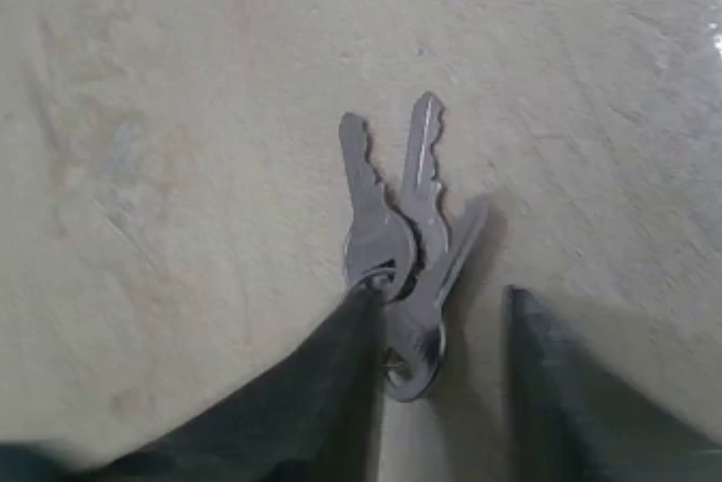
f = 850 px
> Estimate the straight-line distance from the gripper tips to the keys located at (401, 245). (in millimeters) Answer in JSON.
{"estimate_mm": 18}
